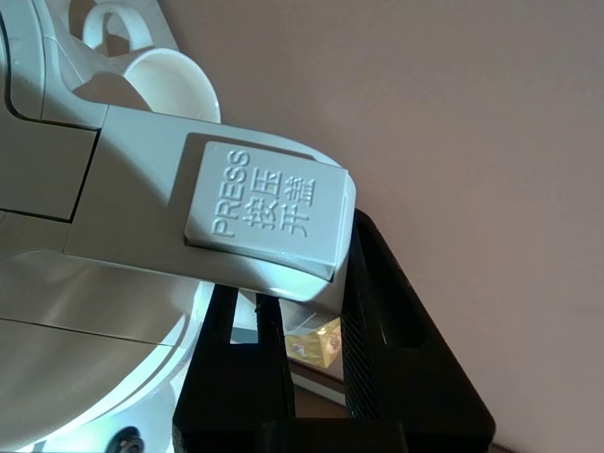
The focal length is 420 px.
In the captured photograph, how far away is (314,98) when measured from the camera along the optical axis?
1.149 ft

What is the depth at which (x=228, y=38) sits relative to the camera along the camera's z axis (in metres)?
0.35

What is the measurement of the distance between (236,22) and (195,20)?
47 mm

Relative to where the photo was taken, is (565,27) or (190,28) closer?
(565,27)

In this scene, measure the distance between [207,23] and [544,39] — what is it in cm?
25.5

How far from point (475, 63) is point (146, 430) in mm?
392

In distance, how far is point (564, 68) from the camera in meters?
0.23

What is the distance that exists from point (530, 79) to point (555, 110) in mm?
24

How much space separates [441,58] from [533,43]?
5.0 cm

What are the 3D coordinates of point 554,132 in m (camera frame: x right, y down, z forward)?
(0.150, -0.056, 0.262)

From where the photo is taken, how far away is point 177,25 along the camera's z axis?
370 mm

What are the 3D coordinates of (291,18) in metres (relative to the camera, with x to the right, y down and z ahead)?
(-0.008, -0.152, 0.311)

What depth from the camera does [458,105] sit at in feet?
0.93

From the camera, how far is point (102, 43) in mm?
284

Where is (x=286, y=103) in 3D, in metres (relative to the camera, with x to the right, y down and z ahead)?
(-0.014, -0.108, 0.374)

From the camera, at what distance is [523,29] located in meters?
0.23

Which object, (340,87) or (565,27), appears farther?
(340,87)

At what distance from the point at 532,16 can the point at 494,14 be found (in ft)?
0.06

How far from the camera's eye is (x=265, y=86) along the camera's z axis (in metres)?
0.37

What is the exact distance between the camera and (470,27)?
0.804 feet
